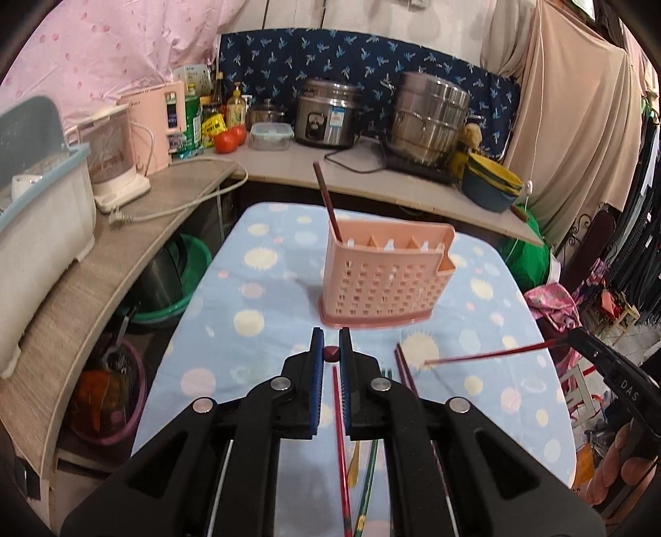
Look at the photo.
Can you measure point (538,230) to point (164,115)?
(1) 58.1 inches
(2) 28.6 inches
(1)
Can you measure point (420,360) to point (413,133)?
(1) 28.1 inches
(2) 11.2 inches
(3) 44.6 inches
(4) 17.8 inches
(1)
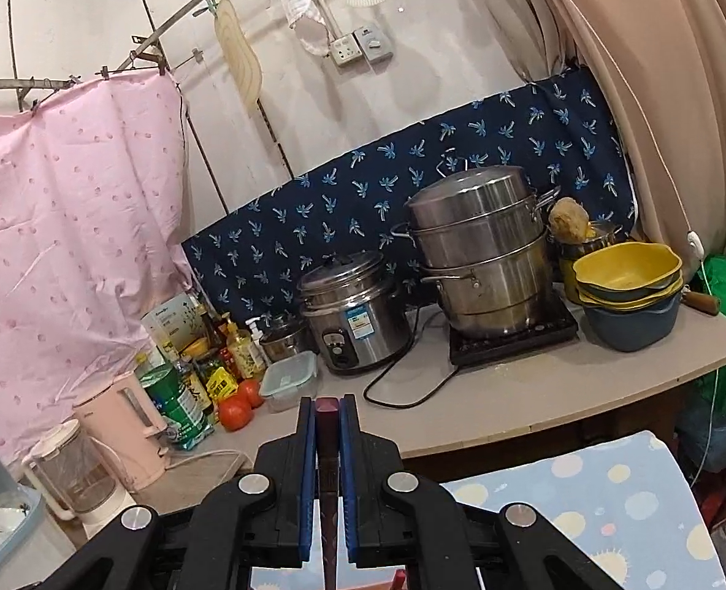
Can you measure point (498,181) to point (27,334)?
(1) 42.1 inches
(2) 73.5 inches
(3) 128.3 inches
(1)
Can you measure point (561,63) to point (416,167)?
(1) 21.8 inches
(2) 7.0 inches
(3) 12.3 inches
(4) 38.6 inches
(1)
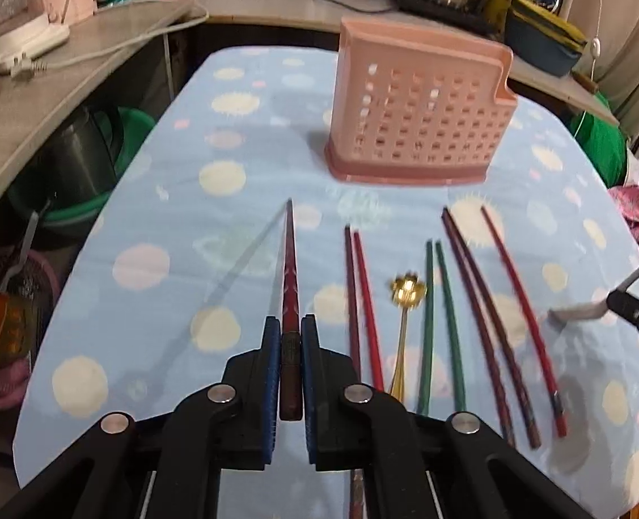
Can you measure point (299,223) to point (394,182)?
(1) 4.3 inches
(2) 8.4 inches
(1)
Can you measure point (10,231) to point (5,223)?
(1) 0.5 inches
(2) 0.9 inches
(2)
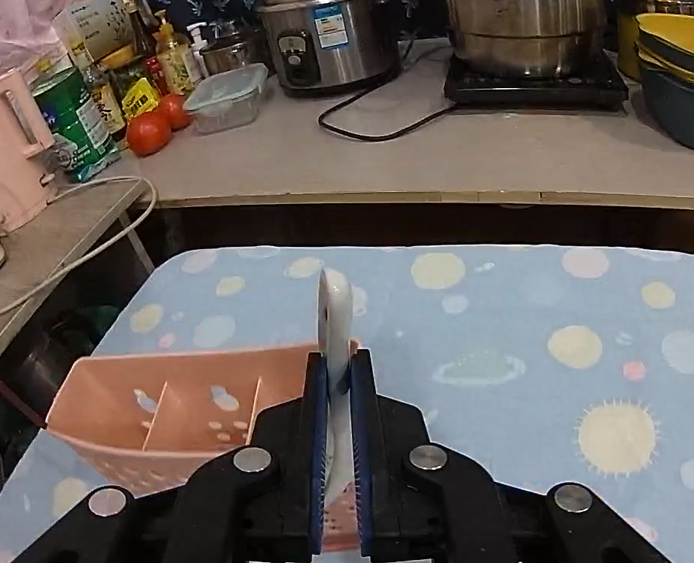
Can you measure point (509,414) to point (309,322)?
(1) 17.2 inches
(2) 35.5 inches
(3) 4.0 inches
(4) 8.3 inches
(4)
Can you measure point (86,163) to point (292,393)?
(1) 48.5 inches
(2) 29.6 inches
(3) 18.1 inches
(2)
